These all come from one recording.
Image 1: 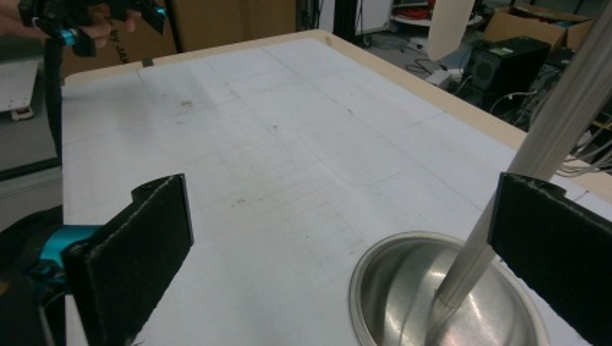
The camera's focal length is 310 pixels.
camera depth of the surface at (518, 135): 0.457 meters.
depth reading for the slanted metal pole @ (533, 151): 0.141 meters.
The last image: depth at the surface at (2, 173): 1.244 meters.
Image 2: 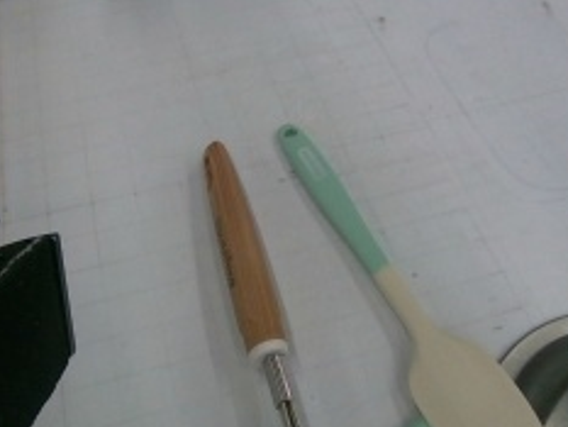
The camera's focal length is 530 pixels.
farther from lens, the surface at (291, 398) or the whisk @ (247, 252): The whisk @ (247, 252).
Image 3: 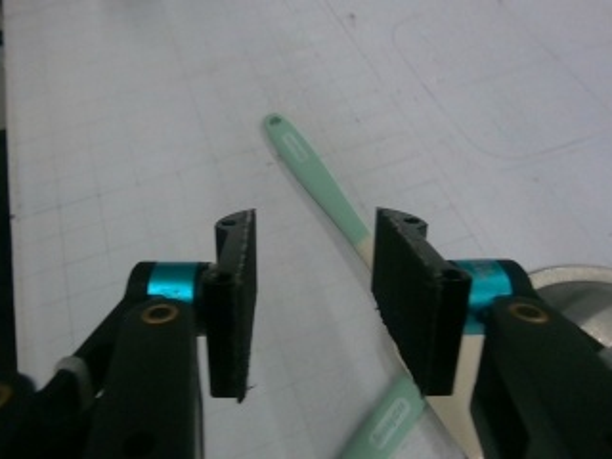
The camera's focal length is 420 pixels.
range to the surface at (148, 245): 0.222 meters.
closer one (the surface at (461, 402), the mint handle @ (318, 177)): The surface at (461, 402).
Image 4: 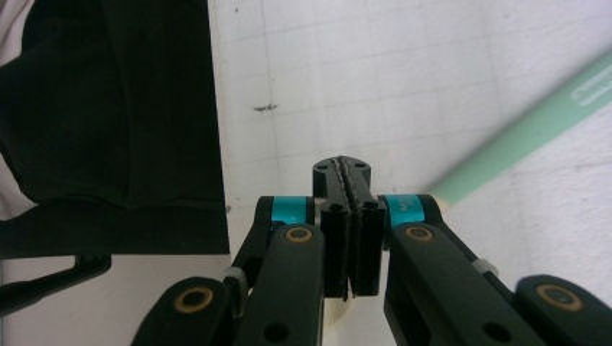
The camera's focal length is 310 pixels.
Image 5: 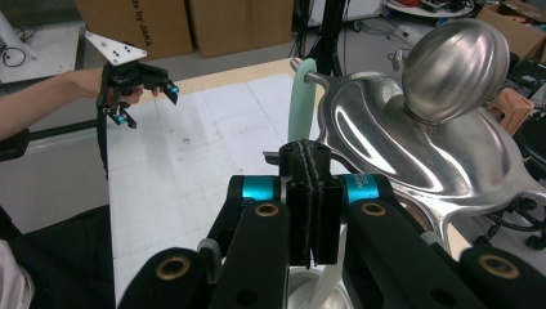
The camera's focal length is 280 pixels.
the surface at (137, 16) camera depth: 1.775 meters.
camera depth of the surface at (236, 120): 0.693 meters.
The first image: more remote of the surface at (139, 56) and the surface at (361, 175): The surface at (139, 56).
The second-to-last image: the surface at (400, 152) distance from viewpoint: 0.133 meters.
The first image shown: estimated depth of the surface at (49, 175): 1.270 meters.
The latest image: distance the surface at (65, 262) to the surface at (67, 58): 1.838 meters.
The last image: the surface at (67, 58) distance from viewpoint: 1.858 meters.
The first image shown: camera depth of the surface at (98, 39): 0.409 meters.
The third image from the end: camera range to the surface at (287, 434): 0.182 meters.
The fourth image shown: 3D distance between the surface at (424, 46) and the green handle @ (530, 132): 0.055 meters.
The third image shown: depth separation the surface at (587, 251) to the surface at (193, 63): 0.061 meters.
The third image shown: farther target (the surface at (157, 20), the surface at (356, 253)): The surface at (157, 20).
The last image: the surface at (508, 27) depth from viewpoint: 1.958 meters.
